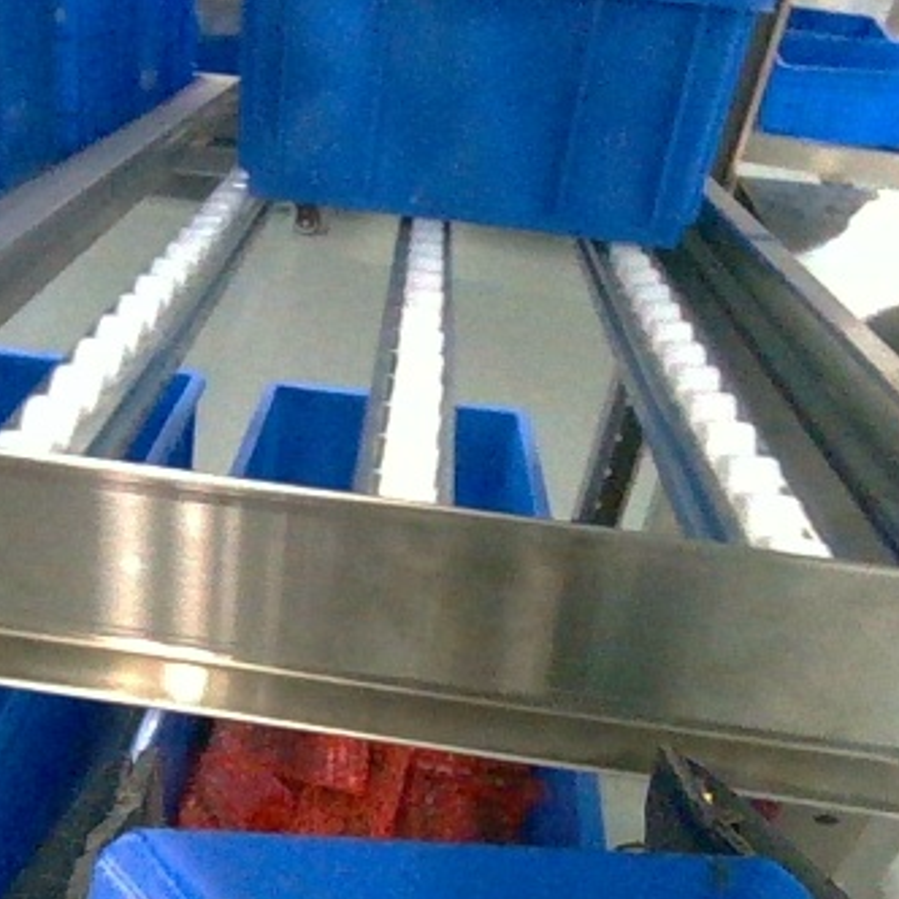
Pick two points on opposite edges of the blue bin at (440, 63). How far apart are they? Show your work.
Real span ~ 32.3 cm
Edges: (245, 63), (737, 63)
Apparent span = 737 - 245 = 492 px
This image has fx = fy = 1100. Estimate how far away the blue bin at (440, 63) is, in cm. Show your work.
Depth = focal length * real span / apparent span = 1100 * 32.3 / 492 = 72.2 cm
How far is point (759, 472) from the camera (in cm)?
46.5
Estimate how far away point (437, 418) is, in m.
0.487
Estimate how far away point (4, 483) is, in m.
0.358
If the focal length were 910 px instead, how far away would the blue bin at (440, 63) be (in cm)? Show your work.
Depth = focal length * real span / apparent span = 910 * 32.3 / 492 = 59.7 cm
